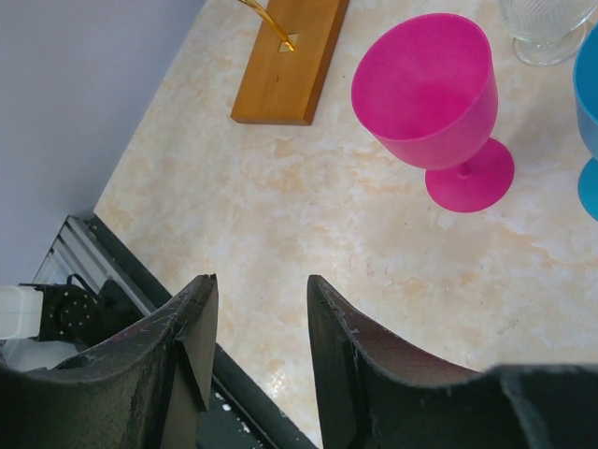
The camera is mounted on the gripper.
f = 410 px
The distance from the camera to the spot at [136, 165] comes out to 26.0 in.
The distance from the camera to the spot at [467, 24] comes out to 9.3 in.
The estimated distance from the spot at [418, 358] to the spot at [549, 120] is 14.1 in.
